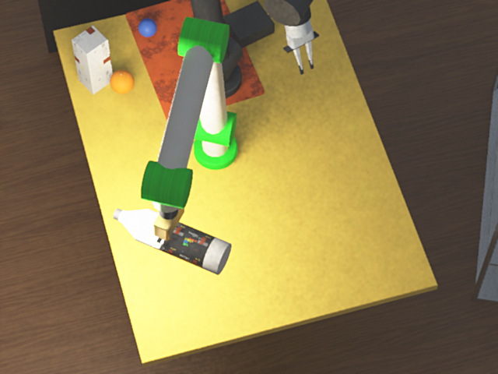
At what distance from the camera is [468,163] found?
4789mm

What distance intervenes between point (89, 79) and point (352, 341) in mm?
1187

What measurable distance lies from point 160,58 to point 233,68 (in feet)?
0.879

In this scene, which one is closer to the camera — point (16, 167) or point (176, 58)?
point (176, 58)

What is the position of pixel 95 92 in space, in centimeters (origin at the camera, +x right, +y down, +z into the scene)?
(-45.9, -28.2, 418.1)

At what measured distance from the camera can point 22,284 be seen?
14.943 ft

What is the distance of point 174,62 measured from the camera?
4.239 m

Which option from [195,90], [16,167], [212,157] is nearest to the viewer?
[195,90]

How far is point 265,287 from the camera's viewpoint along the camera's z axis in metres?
3.877

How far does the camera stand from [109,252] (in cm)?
461.2

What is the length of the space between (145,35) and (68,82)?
0.276 metres

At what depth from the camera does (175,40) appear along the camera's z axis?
4279 millimetres

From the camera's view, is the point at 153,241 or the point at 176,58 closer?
the point at 153,241

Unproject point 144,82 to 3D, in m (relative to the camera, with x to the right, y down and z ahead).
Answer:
(-0.314, -0.314, 4.206)

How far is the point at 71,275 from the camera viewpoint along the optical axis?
457.1cm

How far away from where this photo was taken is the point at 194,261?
353.8 centimetres

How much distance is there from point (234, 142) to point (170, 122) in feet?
2.275
